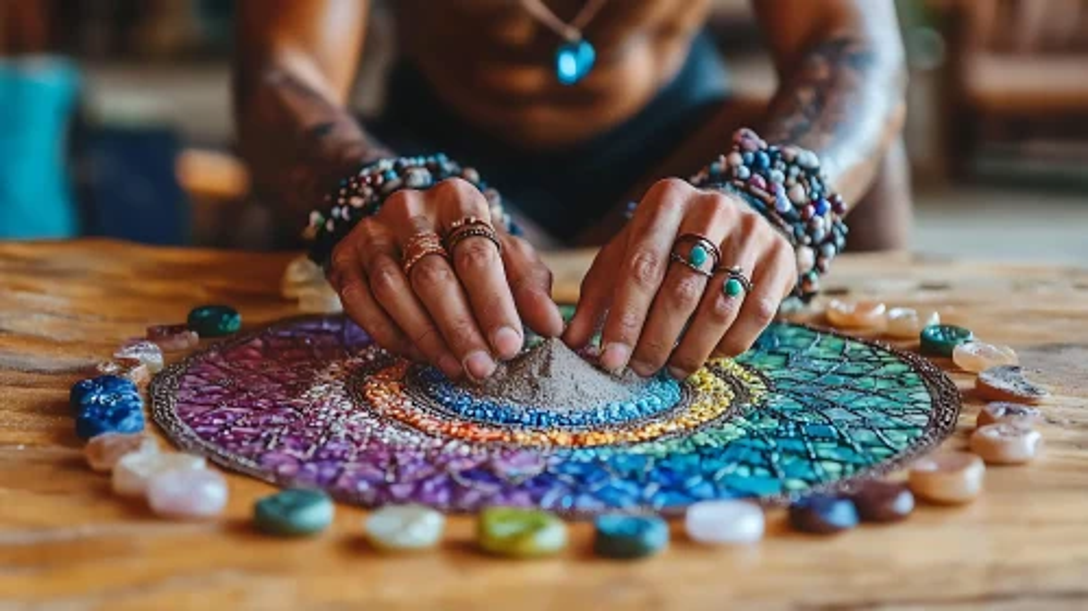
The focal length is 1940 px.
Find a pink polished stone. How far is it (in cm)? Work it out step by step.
Pixel: (188, 494)
Edge pixels: (149, 494), (225, 494)
Apparent span = 225 - 149 = 76 px
Physical span ≈ 3.4 cm
Distance from the camera = focal length * physical span / apparent span = 1940 * 3.4 / 76 = 86.8 cm
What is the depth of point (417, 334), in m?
1.014
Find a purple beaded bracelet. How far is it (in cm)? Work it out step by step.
Pixel: (786, 199)
Edge pixels: (733, 136), (833, 258)
Apparent span = sqrt((833 - 733)^2 + (258 - 136)^2) = 158 px
Physical span ≈ 9.1 cm
Distance from the camera = focal length * physical span / apparent span = 1940 * 9.1 / 158 = 111.7 cm
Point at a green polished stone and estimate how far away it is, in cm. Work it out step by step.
Pixel: (520, 533)
Edge pixels: (478, 529), (565, 535)
Apparent span = sqrt((565 - 478)^2 + (535 - 529)^2) = 87 px
Physical span ≈ 3.7 cm
Distance from the camera = focal length * physical span / apparent span = 1940 * 3.7 / 87 = 82.5 cm
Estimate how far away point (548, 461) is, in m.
0.909
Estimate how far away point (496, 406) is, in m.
0.971
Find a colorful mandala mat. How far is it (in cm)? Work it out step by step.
Pixel: (550, 454)
Edge pixels: (158, 422), (949, 428)
Apparent span = sqrt((949 - 158)^2 + (428 - 422)^2) = 791 px
Physical span ≈ 39.1 cm
Distance from the camera = focal length * physical span / apparent span = 1940 * 39.1 / 791 = 95.9 cm
